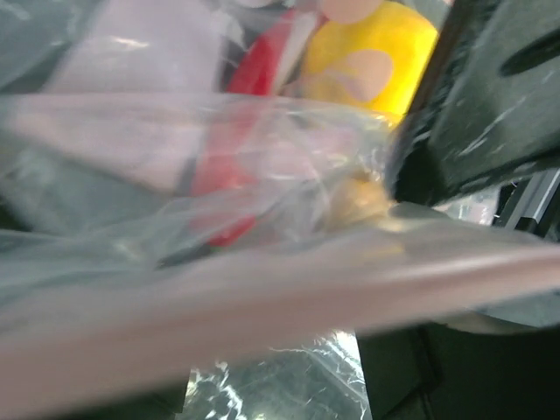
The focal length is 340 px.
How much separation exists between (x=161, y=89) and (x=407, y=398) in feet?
0.50

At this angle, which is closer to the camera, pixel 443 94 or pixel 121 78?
pixel 443 94

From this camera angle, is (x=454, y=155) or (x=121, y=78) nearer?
(x=454, y=155)

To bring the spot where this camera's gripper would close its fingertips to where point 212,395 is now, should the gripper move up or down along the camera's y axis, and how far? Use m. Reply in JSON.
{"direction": "down", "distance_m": 0.078}

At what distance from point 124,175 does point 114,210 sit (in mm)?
16

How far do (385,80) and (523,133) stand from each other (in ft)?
0.27

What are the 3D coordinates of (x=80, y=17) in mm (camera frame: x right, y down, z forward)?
(-84, -81, 141)

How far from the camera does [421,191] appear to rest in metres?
0.08

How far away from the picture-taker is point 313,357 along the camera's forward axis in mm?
211

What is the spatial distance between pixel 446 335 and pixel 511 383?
13 mm

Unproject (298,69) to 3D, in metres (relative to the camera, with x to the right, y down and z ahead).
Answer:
(0.008, -0.065, 0.154)

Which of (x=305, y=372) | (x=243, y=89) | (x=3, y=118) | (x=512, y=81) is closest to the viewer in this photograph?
(x=512, y=81)

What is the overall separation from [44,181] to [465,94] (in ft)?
0.50

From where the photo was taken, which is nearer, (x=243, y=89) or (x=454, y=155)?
(x=454, y=155)

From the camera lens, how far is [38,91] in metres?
0.14

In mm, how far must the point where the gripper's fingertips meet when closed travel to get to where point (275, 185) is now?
31

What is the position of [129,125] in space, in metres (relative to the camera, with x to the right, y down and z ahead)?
(-0.067, -0.039, 0.149)

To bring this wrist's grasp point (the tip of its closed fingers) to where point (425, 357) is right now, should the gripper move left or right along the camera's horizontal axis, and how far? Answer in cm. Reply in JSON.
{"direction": "right", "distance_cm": 3.3}

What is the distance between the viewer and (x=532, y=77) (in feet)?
0.20

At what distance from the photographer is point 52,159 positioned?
5.43 inches

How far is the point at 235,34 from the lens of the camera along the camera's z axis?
17.2cm

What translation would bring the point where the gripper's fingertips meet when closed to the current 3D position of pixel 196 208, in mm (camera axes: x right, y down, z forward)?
(-35, -21, 0)

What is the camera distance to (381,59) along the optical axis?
0.452 feet

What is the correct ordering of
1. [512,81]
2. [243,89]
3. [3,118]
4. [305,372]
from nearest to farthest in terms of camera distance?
[512,81] → [3,118] → [243,89] → [305,372]

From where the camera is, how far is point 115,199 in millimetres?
148

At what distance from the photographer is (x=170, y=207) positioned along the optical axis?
0.15 metres
